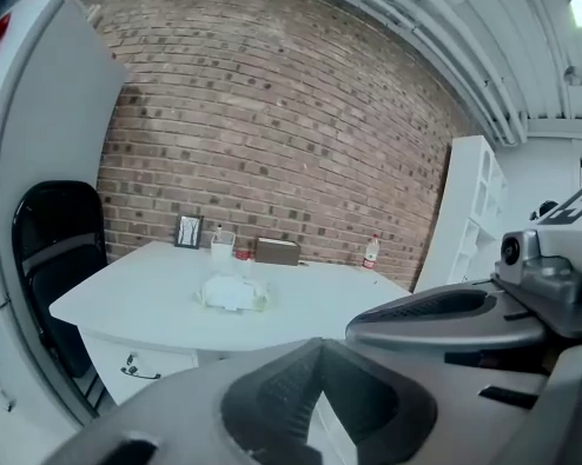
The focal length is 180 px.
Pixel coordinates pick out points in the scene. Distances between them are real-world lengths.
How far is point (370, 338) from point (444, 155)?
1.736 m

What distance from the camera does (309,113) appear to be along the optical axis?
827 mm

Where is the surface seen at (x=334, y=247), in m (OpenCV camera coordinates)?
(0.245, 0.086, 0.991)

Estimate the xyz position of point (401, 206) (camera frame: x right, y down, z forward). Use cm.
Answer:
(73.9, -19.2, 106.4)

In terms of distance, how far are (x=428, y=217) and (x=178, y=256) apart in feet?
5.272

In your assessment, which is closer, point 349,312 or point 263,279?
point 349,312

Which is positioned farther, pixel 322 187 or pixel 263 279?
pixel 322 187

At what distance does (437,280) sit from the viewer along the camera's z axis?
0.997m

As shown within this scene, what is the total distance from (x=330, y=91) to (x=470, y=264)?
71.92 inches

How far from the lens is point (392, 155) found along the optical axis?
98.1cm

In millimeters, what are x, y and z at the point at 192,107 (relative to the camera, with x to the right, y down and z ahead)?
(-460, -570, 703)

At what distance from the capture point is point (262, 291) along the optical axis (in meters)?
0.417

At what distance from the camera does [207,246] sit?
0.830 m

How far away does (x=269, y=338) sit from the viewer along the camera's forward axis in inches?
13.17

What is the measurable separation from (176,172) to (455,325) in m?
0.960

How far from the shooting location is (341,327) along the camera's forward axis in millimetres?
402

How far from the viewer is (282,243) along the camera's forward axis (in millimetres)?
825

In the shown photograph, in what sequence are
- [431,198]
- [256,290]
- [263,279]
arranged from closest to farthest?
[256,290] → [263,279] → [431,198]

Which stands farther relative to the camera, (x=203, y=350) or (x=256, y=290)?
(x=256, y=290)

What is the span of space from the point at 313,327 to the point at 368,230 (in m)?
0.806

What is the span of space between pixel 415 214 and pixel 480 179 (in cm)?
56.6

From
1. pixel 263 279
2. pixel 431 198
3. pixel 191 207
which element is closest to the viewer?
pixel 263 279

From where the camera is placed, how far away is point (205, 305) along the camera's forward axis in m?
0.401
